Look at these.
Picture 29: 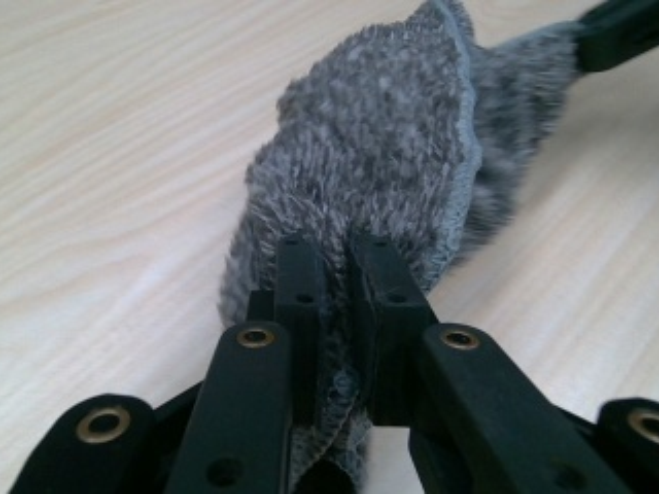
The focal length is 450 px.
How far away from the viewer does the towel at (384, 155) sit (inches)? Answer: approximately 5 in
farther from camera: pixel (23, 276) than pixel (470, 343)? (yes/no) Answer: yes
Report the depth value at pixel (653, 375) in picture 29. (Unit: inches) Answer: approximately 7 in
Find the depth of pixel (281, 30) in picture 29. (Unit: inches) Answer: approximately 11 in
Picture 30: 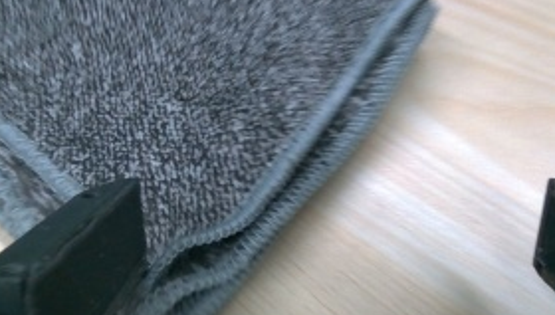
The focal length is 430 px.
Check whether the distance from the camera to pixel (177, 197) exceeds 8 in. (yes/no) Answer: no
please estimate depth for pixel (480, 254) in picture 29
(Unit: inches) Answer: approximately 8 in
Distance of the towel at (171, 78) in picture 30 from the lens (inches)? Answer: approximately 5 in
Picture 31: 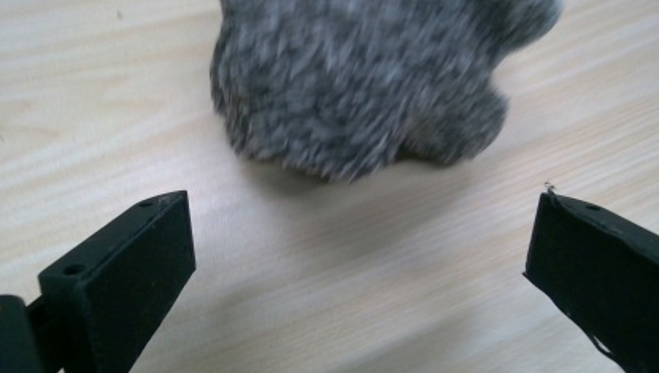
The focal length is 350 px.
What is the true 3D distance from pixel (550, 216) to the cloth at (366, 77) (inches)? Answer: approximately 2 in
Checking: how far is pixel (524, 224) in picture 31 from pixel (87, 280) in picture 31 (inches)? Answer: approximately 5 in
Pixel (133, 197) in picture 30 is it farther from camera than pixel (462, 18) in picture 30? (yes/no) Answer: no
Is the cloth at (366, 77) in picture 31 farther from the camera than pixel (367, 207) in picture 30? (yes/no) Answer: no
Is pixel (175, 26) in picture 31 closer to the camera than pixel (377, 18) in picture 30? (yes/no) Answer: no
